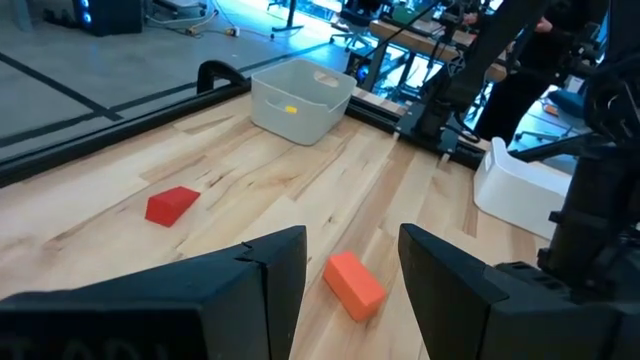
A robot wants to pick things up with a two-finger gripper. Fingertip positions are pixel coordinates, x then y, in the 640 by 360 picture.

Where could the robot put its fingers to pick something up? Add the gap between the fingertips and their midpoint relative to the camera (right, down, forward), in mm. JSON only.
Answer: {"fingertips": [[313, 267], [377, 326]], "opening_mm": 85, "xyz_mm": [21, 113, 325]}

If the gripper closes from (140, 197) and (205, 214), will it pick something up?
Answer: Yes

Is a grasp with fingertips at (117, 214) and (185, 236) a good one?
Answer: No

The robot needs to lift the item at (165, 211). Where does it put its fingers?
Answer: [[135, 198], [207, 212]]

